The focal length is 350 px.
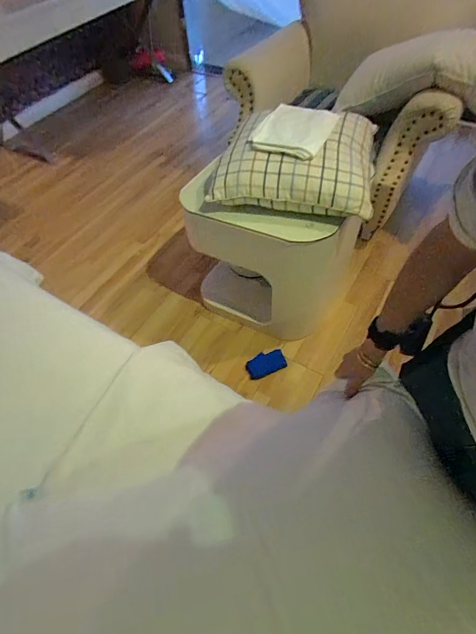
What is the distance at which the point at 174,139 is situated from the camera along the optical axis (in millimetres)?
2319

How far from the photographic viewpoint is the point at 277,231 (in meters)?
1.04

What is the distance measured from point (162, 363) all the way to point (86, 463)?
264 millimetres

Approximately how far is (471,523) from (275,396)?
85.4cm

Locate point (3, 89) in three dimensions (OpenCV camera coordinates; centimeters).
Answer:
(-145.9, -141.4, 216.5)

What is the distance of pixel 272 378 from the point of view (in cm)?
135.9

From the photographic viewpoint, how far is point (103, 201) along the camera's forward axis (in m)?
2.19

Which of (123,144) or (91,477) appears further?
(123,144)

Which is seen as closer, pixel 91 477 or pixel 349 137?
pixel 91 477

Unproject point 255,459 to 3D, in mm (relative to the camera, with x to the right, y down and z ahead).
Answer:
(29, 229, 560)

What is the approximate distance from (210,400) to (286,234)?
543 millimetres

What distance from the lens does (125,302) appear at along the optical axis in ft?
5.07

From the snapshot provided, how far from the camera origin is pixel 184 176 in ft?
7.04

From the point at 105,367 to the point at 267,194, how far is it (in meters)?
0.69

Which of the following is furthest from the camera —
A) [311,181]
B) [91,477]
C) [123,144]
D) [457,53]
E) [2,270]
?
[123,144]

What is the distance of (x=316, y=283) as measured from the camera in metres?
1.61

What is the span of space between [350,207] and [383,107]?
0.70 m

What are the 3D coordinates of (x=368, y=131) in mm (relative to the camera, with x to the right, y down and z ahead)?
(420, -598, 1124)

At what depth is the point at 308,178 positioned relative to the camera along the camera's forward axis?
987mm

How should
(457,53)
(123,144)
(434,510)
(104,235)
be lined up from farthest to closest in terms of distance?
1. (123,144)
2. (104,235)
3. (457,53)
4. (434,510)

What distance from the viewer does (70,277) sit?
1.79 meters

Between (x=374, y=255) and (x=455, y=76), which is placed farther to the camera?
(x=374, y=255)

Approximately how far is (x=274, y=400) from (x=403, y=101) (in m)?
1.26
